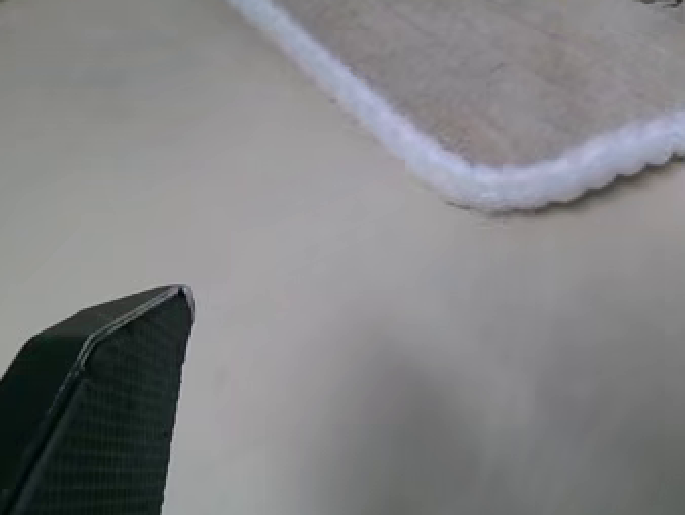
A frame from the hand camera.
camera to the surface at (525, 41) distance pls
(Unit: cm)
22.1 cm.
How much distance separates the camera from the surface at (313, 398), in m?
0.157 m.
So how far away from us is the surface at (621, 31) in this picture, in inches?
8.7 in.
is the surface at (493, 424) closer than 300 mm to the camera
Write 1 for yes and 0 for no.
1
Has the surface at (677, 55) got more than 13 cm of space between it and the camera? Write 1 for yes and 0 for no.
1
